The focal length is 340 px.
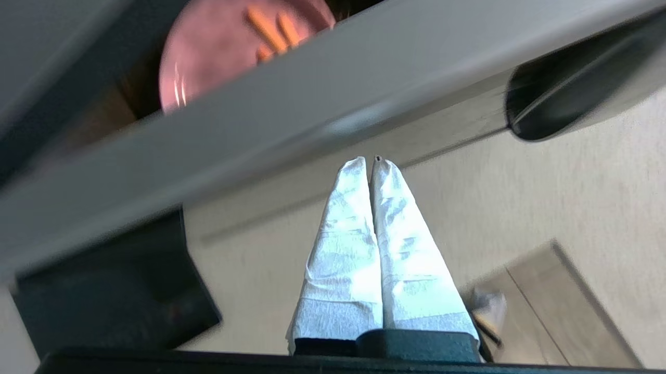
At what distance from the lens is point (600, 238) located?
333mm

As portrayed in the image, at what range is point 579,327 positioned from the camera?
34.2 centimetres

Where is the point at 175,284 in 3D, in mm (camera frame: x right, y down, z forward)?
(-213, 130, 445)

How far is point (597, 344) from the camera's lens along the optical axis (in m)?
0.339

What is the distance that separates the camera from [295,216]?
0.408 meters

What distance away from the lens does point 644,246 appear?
0.326 meters

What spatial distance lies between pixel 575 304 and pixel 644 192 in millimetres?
130

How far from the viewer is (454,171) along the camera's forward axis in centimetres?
36.4

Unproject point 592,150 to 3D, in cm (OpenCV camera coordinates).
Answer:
(25.9, -3.8, 33.2)

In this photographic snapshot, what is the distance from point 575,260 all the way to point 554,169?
96 millimetres

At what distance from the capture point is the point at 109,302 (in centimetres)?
47.5

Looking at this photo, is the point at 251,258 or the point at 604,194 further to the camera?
the point at 251,258

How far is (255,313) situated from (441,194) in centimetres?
27.2

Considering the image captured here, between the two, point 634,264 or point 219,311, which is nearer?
point 634,264

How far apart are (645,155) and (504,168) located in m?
0.128

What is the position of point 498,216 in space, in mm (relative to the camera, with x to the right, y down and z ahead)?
(175, 31, 355)

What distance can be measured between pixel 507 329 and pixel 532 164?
17.9cm

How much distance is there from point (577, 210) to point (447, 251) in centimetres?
13.5

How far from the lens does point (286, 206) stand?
411mm

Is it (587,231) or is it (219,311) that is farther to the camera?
(219,311)

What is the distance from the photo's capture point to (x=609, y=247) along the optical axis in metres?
0.332
